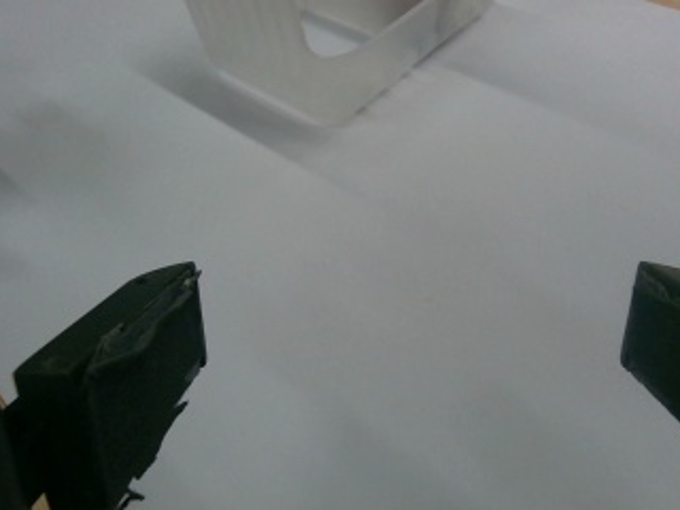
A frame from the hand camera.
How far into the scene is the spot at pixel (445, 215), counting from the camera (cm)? 25 centimetres
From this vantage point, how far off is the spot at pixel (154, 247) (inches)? 10 inches
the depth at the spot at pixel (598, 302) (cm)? 21 centimetres
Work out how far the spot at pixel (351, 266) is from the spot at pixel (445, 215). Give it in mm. 60 millimetres
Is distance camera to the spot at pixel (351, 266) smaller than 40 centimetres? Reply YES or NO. YES
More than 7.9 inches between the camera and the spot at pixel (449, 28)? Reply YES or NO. YES
